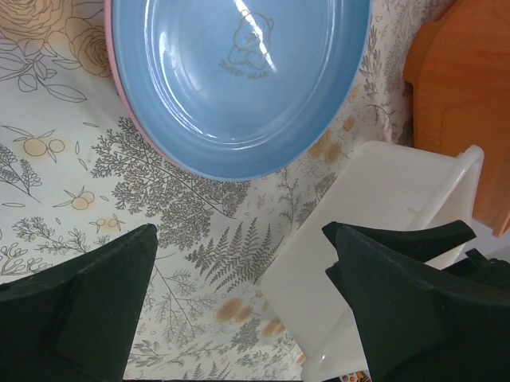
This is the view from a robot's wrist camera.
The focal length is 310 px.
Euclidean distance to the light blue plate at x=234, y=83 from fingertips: 5 inches.
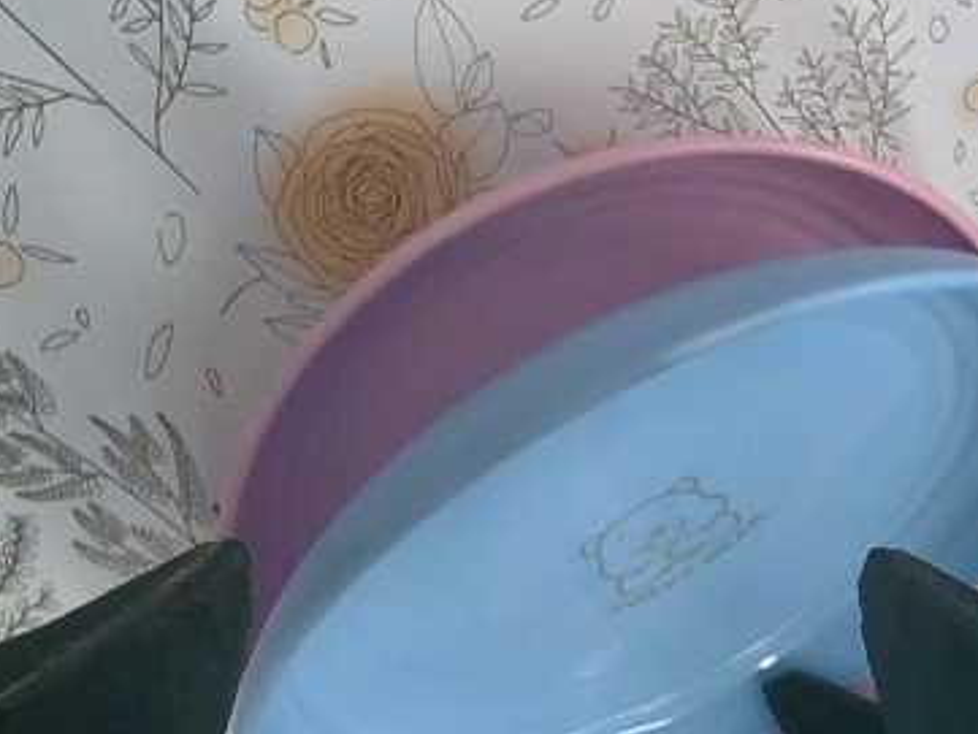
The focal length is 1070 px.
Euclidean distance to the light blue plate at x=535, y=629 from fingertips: 4 inches.
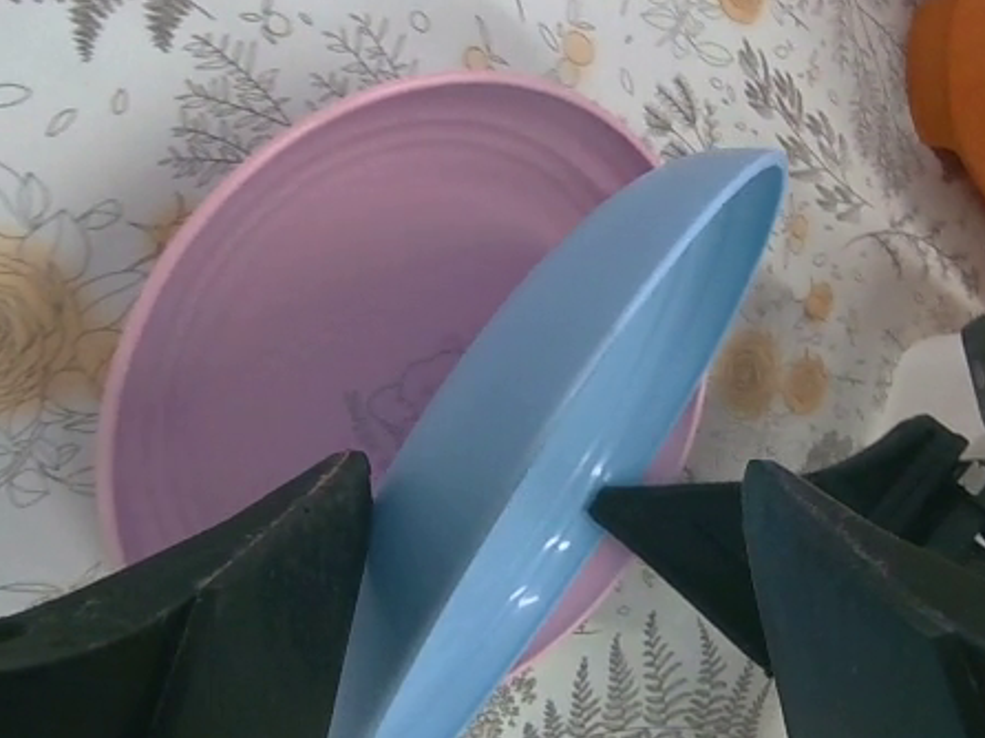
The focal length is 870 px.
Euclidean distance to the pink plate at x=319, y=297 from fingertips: 5 inches.
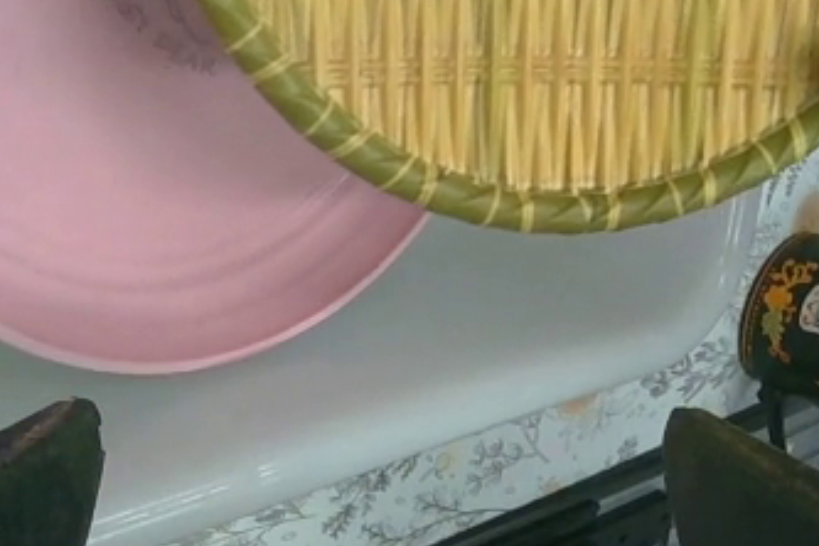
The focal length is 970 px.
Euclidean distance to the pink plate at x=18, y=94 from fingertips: 4 inches.
